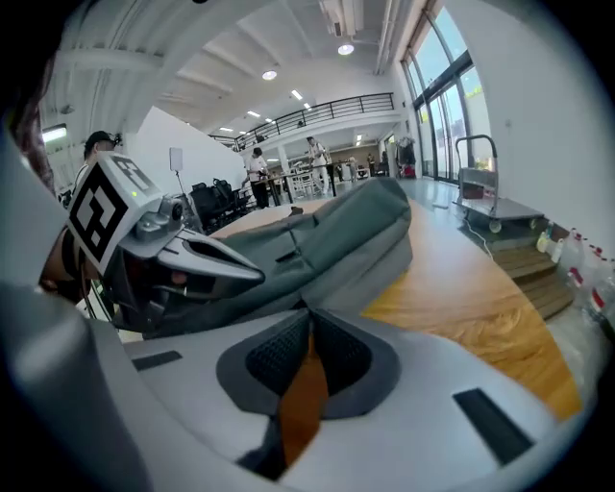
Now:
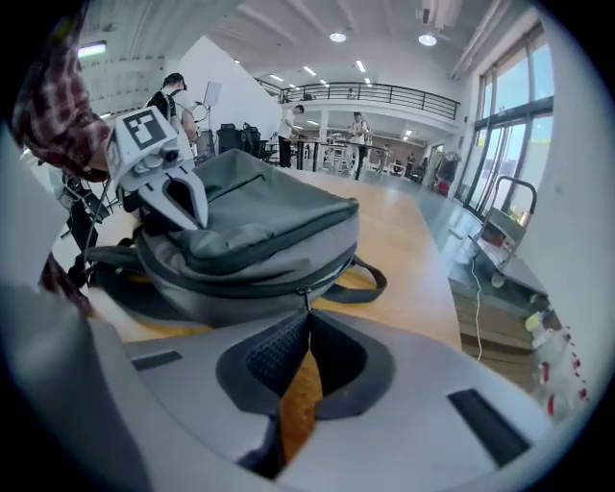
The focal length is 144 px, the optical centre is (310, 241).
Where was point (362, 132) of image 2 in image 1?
[320, 152]
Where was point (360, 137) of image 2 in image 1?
[320, 158]
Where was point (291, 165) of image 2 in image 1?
[269, 204]
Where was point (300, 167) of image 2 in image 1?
[278, 203]
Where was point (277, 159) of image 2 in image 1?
[253, 203]
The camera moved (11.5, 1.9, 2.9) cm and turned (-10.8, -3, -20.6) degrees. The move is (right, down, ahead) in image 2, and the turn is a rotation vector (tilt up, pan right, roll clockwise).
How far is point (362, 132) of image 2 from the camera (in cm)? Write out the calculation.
Same point in image 1: (320, 152)
Lens distortion: too large to triangulate
Depth by eye ≈ 317.4 cm
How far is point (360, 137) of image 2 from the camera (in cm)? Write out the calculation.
Same point in image 1: (320, 158)
Lens distortion: too large to triangulate
Depth by eye ≈ 326.9 cm
